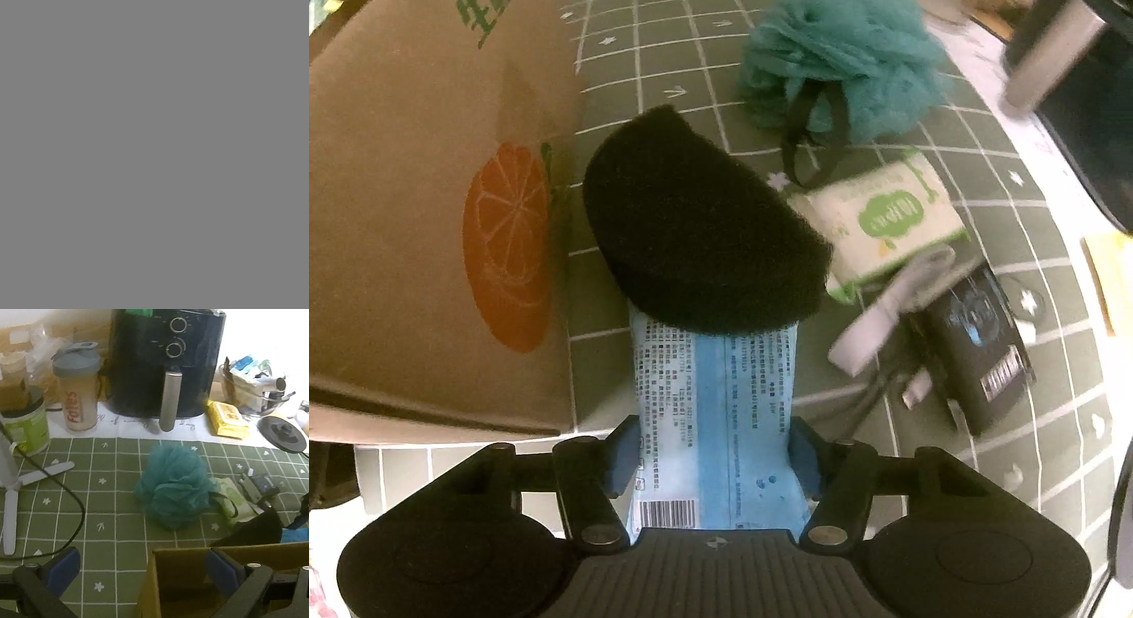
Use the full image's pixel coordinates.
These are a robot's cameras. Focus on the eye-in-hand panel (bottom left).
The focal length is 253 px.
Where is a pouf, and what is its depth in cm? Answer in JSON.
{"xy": [173, 488], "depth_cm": 36.4}
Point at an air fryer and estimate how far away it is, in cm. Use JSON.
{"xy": [166, 359], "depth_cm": 45.3}
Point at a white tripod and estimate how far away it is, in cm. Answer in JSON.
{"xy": [0, 458], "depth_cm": 33.0}
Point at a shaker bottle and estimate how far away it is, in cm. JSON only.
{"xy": [78, 393], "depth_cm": 44.2}
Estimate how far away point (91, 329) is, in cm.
67.1
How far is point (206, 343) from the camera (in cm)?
43.8
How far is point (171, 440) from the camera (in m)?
0.548
